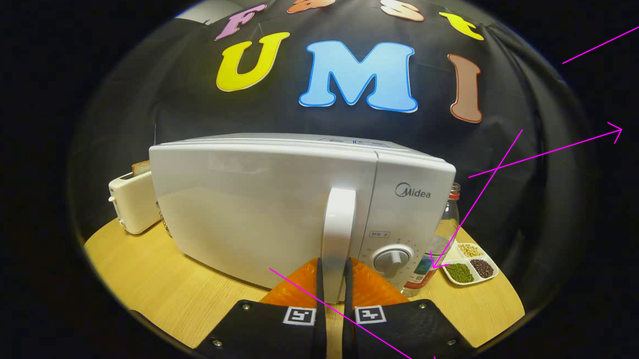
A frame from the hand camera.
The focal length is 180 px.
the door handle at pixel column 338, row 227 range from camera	11.4 cm.
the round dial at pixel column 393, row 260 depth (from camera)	13.4 cm.
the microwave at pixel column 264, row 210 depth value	14.5 cm.
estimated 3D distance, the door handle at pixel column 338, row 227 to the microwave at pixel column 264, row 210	6.7 cm.
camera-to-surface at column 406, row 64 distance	38.7 cm.
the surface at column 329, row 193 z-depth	13.0 cm.
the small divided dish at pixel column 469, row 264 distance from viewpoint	22.6 cm.
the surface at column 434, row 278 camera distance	22.5 cm.
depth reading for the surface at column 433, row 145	43.8 cm.
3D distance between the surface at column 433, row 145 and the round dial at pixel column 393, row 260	44.8 cm.
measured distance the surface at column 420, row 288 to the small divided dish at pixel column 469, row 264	15.4 cm.
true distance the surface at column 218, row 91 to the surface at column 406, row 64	66.6 cm.
